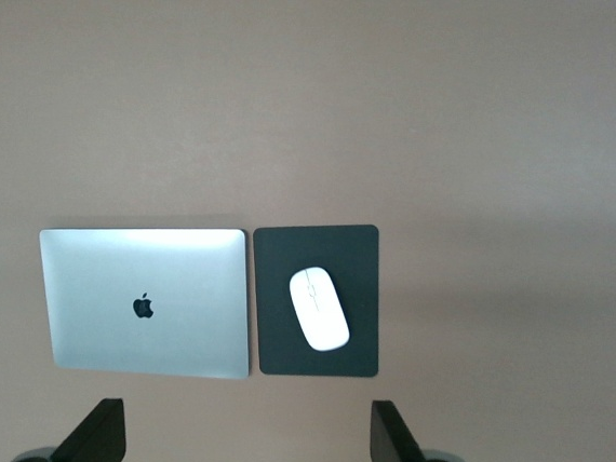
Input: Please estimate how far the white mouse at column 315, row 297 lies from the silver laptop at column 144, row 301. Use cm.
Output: Approx. 24.1 cm
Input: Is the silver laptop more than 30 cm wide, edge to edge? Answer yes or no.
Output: No
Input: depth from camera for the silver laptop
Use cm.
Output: Approx. 59.0 cm
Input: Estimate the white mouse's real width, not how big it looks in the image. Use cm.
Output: Approx. 5.8 cm
